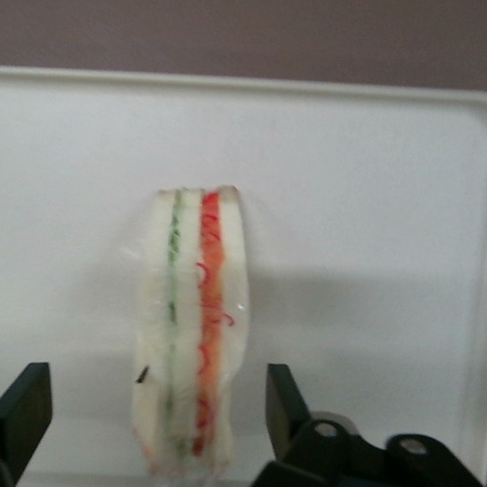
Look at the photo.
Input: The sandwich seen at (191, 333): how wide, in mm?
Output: 57 millimeters.
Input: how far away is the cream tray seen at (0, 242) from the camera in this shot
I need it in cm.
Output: 26.2 centimeters.
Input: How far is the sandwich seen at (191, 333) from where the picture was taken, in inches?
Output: 8.4 inches.
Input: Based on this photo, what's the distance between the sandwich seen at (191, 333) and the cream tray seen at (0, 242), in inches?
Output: 5.2 inches.
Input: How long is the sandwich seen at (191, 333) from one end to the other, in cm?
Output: 14.9 centimeters.
